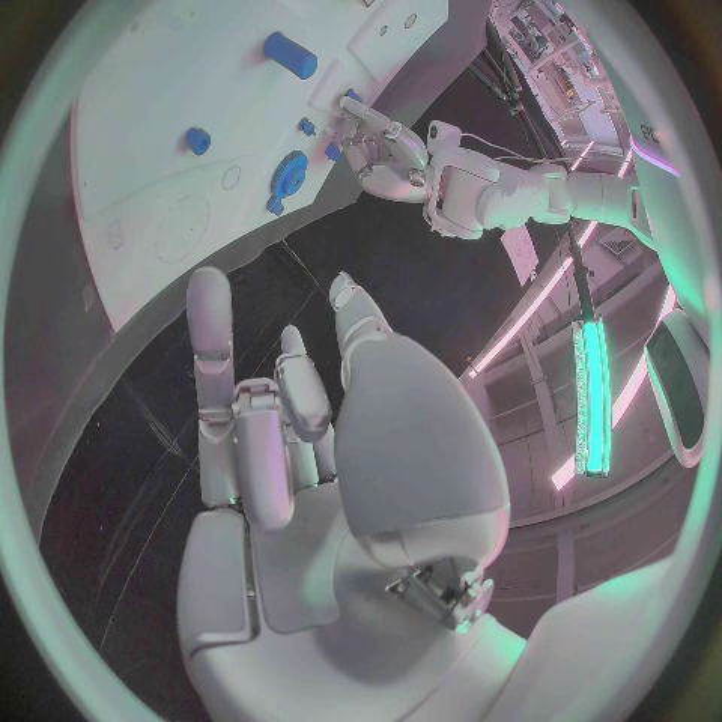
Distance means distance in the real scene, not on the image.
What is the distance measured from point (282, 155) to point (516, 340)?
280.7 cm

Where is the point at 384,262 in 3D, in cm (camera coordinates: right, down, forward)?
(14.8, -39.4, 96.4)

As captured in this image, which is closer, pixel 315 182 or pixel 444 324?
pixel 315 182

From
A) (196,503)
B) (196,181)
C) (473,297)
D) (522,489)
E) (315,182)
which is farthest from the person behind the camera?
(522,489)

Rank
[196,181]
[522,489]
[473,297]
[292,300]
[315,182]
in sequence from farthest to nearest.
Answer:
[522,489], [473,297], [292,300], [315,182], [196,181]

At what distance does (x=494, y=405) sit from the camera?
211.3cm

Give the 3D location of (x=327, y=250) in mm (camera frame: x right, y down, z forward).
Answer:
(-136, -434, 936)

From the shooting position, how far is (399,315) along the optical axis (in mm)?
1051

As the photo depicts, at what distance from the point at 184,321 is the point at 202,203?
602mm

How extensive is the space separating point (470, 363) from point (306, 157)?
123.0 cm

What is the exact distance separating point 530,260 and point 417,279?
78.3 cm

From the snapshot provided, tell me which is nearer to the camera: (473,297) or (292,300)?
(292,300)

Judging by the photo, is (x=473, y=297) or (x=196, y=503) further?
(x=473, y=297)

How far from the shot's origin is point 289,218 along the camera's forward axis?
0.354 meters

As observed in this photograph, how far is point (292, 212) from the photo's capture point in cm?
34.7

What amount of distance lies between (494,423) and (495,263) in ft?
5.978

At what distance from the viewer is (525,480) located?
5.598 feet

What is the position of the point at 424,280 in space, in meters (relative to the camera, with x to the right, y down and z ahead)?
(0.367, -0.335, 0.991)

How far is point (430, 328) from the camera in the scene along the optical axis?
3.528 feet

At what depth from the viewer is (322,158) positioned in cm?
27.6

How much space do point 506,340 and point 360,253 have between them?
1.973 meters

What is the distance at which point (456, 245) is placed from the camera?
0.927 meters

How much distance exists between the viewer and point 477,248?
0.923 m
